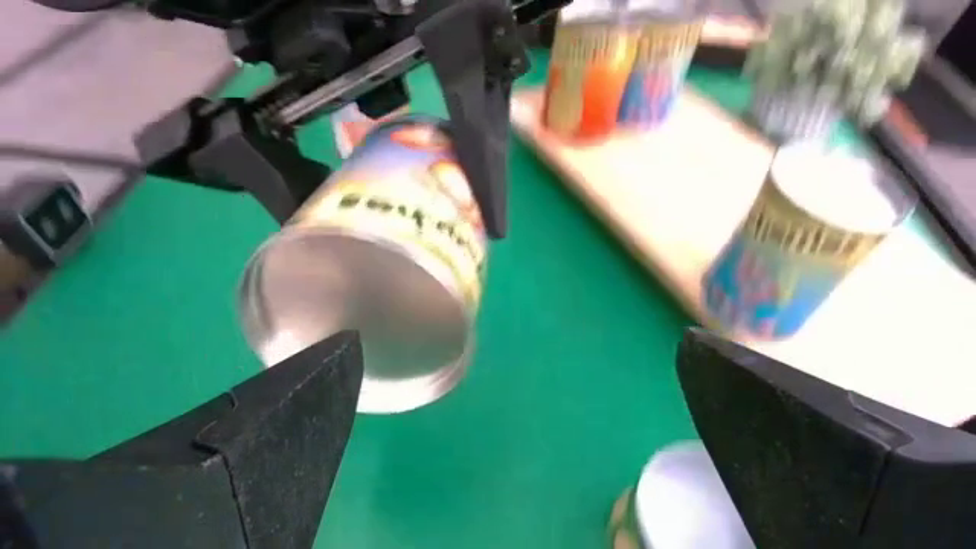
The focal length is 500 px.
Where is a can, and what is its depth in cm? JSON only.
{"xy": [368, 267], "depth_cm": 13.2}
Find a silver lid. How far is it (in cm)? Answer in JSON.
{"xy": [333, 279], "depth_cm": 13.6}
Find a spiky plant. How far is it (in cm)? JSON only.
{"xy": [842, 51], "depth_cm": 45.3}
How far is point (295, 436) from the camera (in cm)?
7.7
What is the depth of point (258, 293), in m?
0.14
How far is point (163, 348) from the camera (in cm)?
31.9
